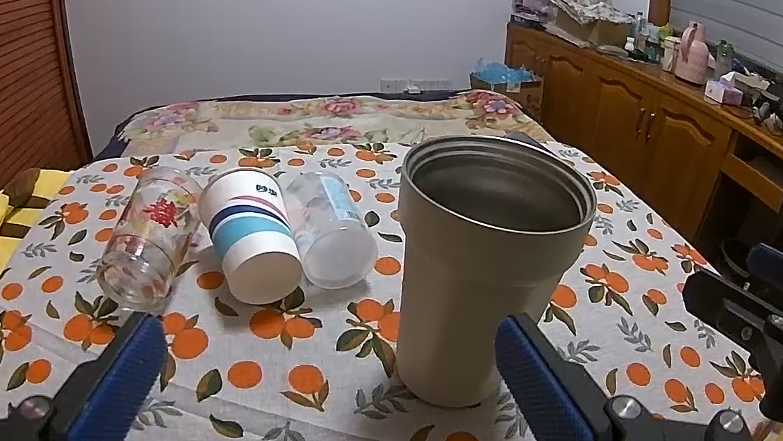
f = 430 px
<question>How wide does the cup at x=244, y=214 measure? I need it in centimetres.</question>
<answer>About 5.3 cm.</answer>
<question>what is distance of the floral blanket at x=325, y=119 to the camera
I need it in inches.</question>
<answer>About 53.6 in.</answer>
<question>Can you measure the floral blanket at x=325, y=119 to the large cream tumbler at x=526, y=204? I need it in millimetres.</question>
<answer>About 1188 mm.</answer>
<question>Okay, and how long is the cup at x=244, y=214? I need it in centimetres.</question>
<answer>About 10.2 cm.</answer>
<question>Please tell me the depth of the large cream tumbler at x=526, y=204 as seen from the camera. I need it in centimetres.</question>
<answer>About 20.7 cm.</answer>
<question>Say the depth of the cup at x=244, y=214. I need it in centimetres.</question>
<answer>About 28.7 cm.</answer>
